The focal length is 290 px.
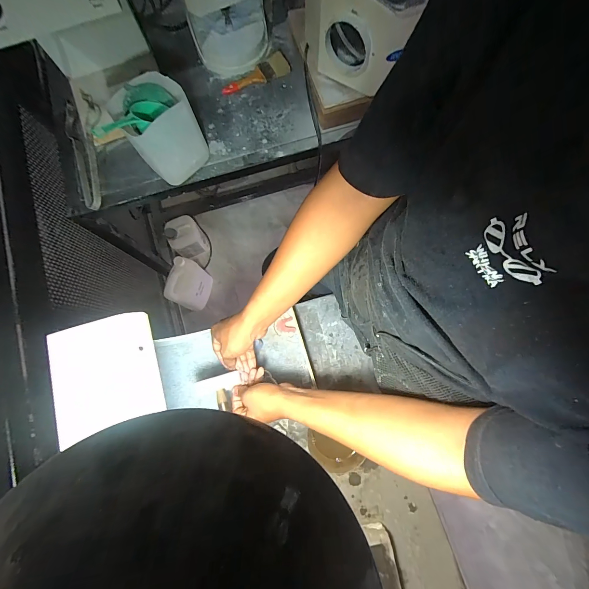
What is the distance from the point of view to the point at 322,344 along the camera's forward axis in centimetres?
66.6

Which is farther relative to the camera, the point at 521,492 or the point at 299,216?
the point at 299,216

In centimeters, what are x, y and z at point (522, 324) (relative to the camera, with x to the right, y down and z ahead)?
(18.5, 2.4, 24.0)

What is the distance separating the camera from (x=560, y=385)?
0.723 feet

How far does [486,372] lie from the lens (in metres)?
0.282

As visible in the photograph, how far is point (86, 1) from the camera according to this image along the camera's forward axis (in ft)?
1.722

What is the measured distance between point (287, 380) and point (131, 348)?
1.229ft

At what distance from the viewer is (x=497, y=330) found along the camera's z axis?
0.880 ft

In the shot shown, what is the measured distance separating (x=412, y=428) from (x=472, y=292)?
0.601 ft

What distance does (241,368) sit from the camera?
55.3 centimetres

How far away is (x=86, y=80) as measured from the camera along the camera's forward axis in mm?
782

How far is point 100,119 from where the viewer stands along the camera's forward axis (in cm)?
73.6

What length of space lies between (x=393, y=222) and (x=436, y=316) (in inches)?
4.74

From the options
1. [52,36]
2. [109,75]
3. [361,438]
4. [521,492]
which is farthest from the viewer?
[109,75]

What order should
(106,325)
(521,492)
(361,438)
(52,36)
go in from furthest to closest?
1. (52,36)
2. (361,438)
3. (106,325)
4. (521,492)

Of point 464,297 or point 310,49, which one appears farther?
point 310,49

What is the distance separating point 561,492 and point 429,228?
241mm

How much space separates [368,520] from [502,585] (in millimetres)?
1106

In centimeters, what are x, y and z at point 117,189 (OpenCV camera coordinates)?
(-45.4, -27.0, 75.8)

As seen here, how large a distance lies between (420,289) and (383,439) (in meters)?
0.196

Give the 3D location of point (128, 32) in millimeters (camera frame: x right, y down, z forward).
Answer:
(-399, -632, 710)

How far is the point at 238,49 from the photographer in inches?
32.56
